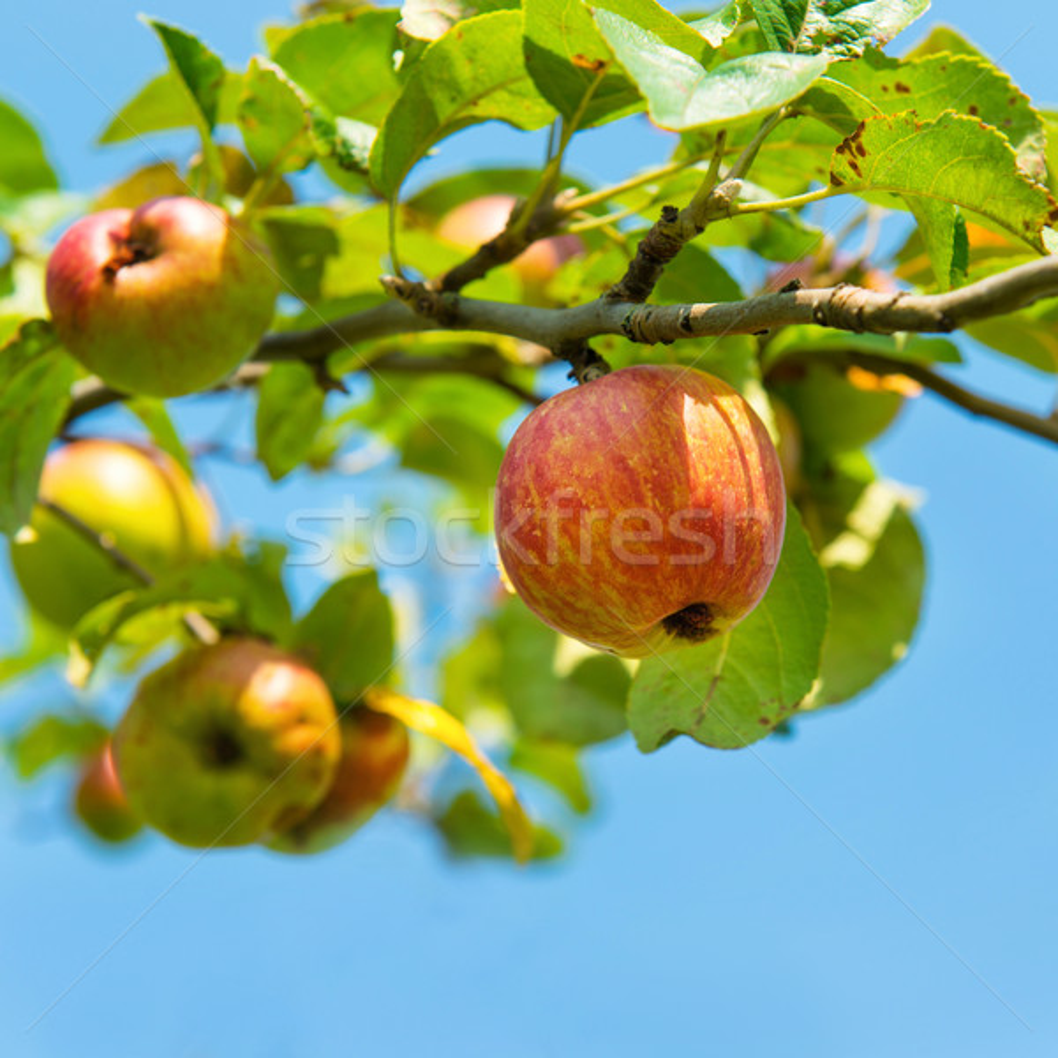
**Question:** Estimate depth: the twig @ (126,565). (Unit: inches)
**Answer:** roughly 24.1in

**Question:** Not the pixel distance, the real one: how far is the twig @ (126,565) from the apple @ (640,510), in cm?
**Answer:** roughly 26.6cm

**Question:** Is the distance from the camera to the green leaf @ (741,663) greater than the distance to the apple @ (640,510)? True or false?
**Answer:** true

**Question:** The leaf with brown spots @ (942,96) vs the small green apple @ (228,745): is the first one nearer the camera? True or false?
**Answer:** true

